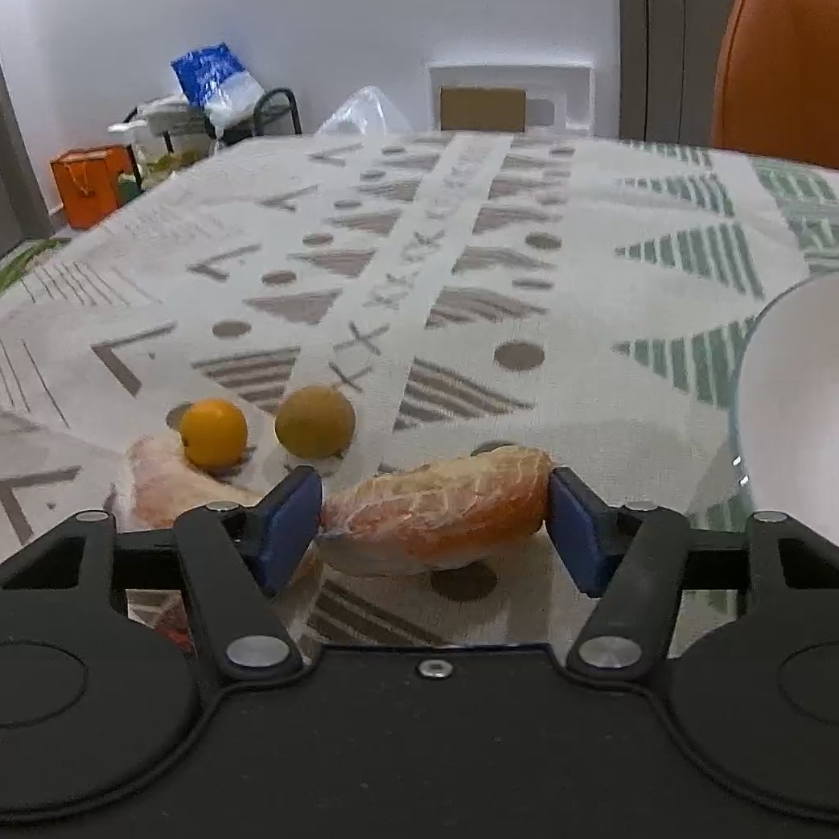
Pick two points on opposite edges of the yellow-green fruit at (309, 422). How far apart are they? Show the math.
Physical span ≈ 2.7 cm
Opposite edges: (275, 422), (355, 422)
Apparent span = 355 − 275 = 80 px
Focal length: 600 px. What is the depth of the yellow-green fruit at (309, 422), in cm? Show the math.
Distance = focal length × physical span / apparent span = 600 × 2.7 / 80 = 20.2 cm
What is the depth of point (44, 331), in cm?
28.1
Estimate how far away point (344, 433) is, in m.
0.196
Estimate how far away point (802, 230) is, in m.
0.280
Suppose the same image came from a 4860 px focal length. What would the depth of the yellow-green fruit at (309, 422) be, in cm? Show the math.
Distance = focal length × physical span / apparent span = 4860 × 2.7 / 80 = 164.0 cm
